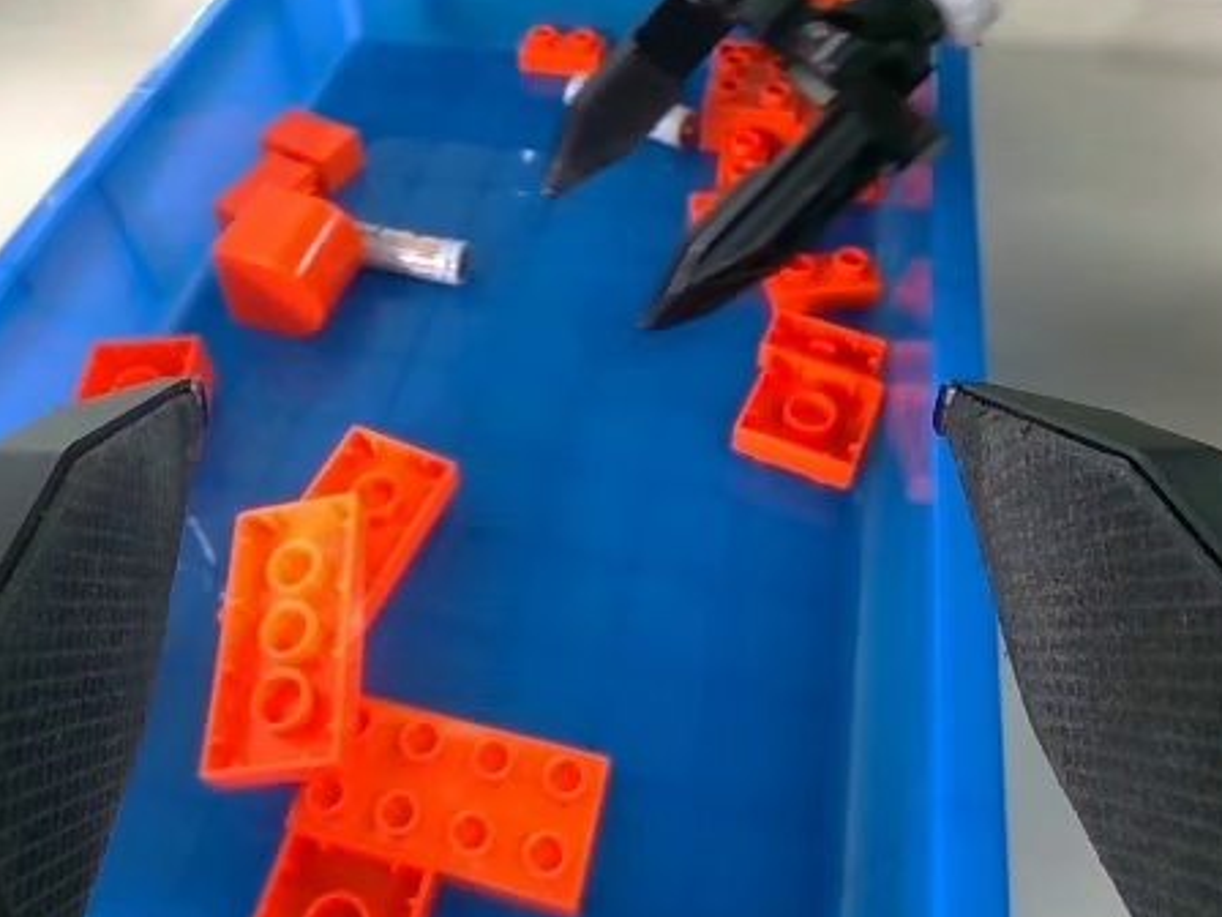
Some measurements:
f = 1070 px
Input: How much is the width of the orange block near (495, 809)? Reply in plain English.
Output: About 2.7 centimetres, judging by the image.
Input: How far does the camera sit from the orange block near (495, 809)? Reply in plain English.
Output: I'd say 20.1 centimetres.
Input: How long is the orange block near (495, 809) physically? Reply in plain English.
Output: Around 5.0 centimetres long.
